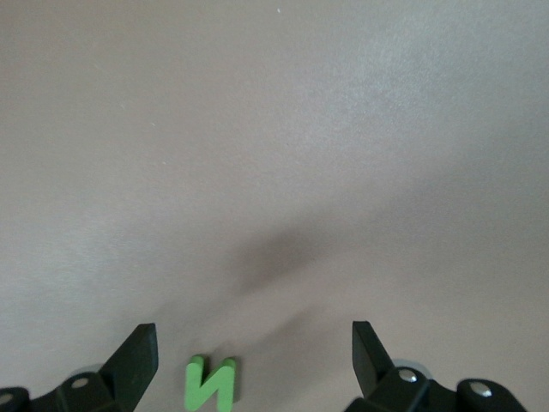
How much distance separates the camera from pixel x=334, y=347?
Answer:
0.209 metres
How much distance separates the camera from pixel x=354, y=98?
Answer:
0.197 metres
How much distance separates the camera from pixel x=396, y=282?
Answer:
0.206 metres
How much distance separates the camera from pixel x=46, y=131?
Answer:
0.200 metres
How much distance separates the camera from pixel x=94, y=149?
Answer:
0.200 metres
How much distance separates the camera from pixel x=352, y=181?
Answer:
0.201 metres
